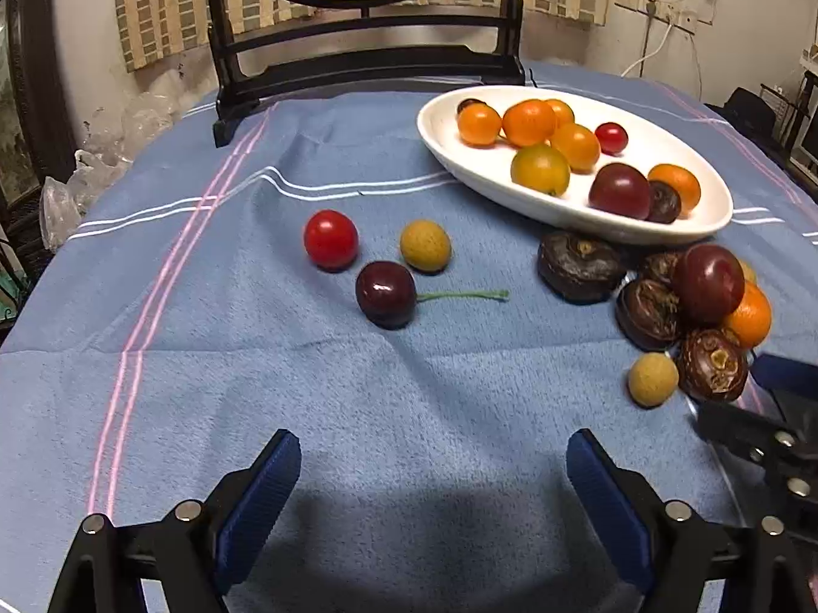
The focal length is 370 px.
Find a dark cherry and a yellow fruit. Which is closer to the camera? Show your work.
Dark cherry: pixel (384, 284), depth ≈ 15.6 cm
Yellow fruit: pixel (424, 242), depth ≈ 17.9 cm
Comparison: 15.6 < 17.9
Answer: dark cherry
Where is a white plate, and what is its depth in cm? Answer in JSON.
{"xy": [475, 174], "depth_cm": 18.8}
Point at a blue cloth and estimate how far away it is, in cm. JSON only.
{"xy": [435, 576], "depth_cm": 10.4}
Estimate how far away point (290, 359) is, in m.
0.15
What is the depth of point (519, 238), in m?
0.20
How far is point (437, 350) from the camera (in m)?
0.16
